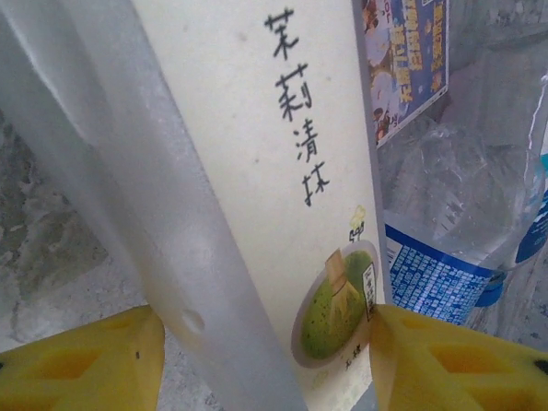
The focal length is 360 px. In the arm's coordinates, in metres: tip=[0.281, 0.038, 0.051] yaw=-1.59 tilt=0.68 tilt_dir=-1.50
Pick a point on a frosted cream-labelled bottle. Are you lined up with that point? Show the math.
Frosted cream-labelled bottle: pixel (156, 95)
Spot straight below the gripper: (262, 326)
Error right in the picture ≈ -0.026 m
Error up in the picture ≈ 0.063 m
Picture right, in the arm's axes = (cos(yaw), sin(yaw)) = (cos(-1.59), sin(-1.59)) = (-0.019, -1.000)
Picture up, in the arm's axes = (-sin(yaw), cos(yaw)) = (1.000, -0.019)
Move = error right × picture right + error up × picture up = -0.026 × (-0.019, -1.000) + 0.063 × (1.000, -0.019) = (0.063, 0.025) m
New position = tip + move = (0.281, 0.038) + (0.063, 0.025) = (0.344, 0.063) m
Distance to move = √(0.063² + 0.025²) = 0.068 m
Lined up (within 0.02 m)? 0.068 ≥ 0.02, so no
